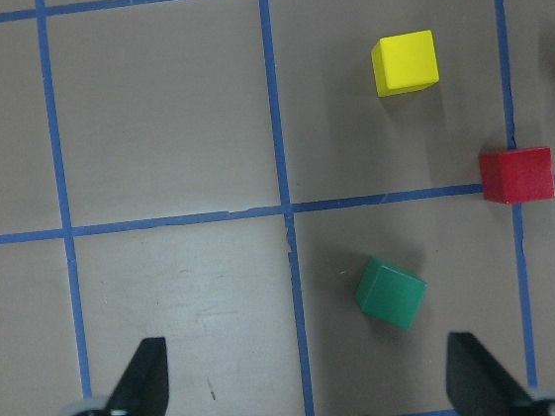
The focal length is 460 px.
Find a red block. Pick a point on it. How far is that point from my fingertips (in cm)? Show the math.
Where the fingertips would meet: at (303, 345), depth ≈ 16.0 cm
Red block: at (516, 176), depth ≈ 43.0 cm
Forward = object depth − fingertip depth = 43.0 − 16.0 = 27.0 cm
Right of the fingertips ≈ 22.1 cm
Down from the fingertips ≈ -6.2 cm
Total distance = √(forward² + right² + down²) = √(27.0² + 22.1² + (-6.2)²) = 35.4 cm
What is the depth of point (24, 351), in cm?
49.8
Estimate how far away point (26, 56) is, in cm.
48.7
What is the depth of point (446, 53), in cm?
47.7
